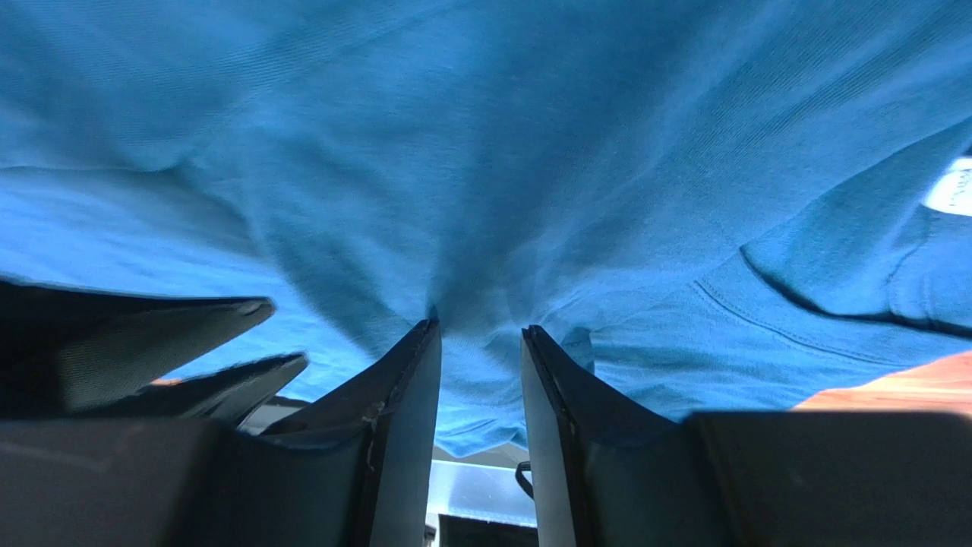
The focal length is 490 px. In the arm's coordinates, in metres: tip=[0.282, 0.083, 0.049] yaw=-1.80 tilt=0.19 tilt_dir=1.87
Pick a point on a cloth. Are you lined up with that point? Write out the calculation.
Cloth: pixel (490, 164)
Spot straight below the gripper: (486, 280)
Offset right in the image ≈ 0.000 m
Offset up in the image ≈ 0.045 m
Image right, in the arm's axes = (cos(yaw), sin(yaw)) = (cos(-1.80), sin(-1.80)) = (-0.227, -0.974)
Image up, in the arm's axes = (-sin(yaw), cos(yaw)) = (0.974, -0.227)
Move = offset right × image right + offset up × image up = 0.000 × (-0.227, -0.974) + 0.045 × (0.974, -0.227) = (0.044, -0.010) m
Goal = tip + move = (0.282, 0.083) + (0.044, -0.010) = (0.326, 0.073) m
Length of the move = √(0.044² + (-0.010)²) = 0.045 m
Lined up (within 0.02 m)? 0.045 ≥ 0.02, so no
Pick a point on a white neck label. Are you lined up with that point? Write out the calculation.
White neck label: pixel (946, 192)
Spot straight below the gripper: (486, 280)
Offset right in the image ≈ 0.109 m
Offset up in the image ≈ 0.047 m
Image right, in the arm's axes = (cos(yaw), sin(yaw)) = (cos(-1.80), sin(-1.80)) = (-0.227, -0.974)
Image up, in the arm's axes = (-sin(yaw), cos(yaw)) = (0.974, -0.227)
Move = offset right × image right + offset up × image up = 0.109 × (-0.227, -0.974) + 0.047 × (0.974, -0.227) = (0.021, -0.117) m
Goal = tip + move = (0.282, 0.083) + (0.021, -0.117) = (0.303, -0.034) m
Length of the move = √(0.021² + (-0.117)²) = 0.119 m
Lined up (within 0.02 m)? 0.119 ≥ 0.02, so no
